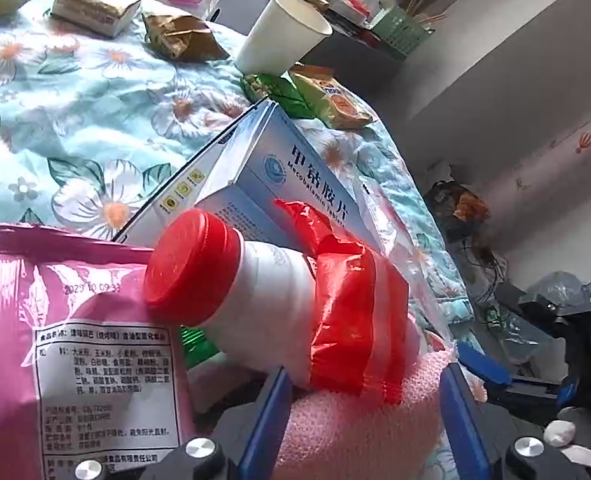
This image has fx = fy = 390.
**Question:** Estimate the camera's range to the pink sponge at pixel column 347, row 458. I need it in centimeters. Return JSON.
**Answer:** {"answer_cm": 12.9}

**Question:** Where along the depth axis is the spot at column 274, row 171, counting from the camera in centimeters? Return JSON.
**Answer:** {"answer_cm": 19.7}

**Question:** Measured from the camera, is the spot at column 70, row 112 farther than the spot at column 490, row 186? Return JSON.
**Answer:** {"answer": false}

